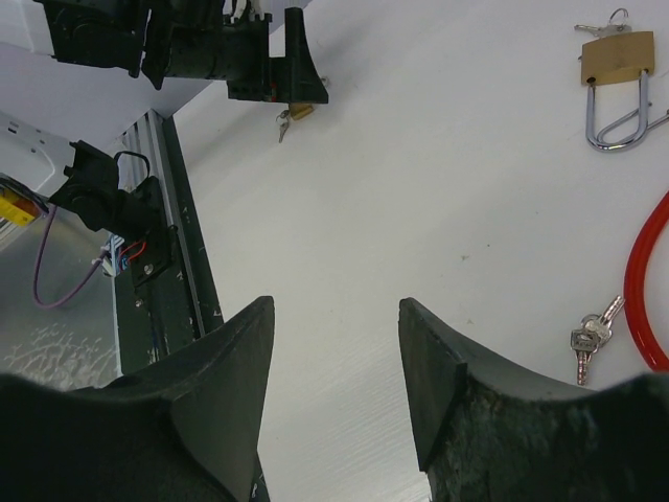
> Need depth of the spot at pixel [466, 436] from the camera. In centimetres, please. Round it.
7
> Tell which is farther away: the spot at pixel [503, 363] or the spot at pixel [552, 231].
spot at pixel [552, 231]
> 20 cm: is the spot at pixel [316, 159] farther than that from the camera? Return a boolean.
True
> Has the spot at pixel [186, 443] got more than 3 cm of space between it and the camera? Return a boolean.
True
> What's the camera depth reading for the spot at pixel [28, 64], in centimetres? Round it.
67
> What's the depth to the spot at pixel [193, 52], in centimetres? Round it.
41
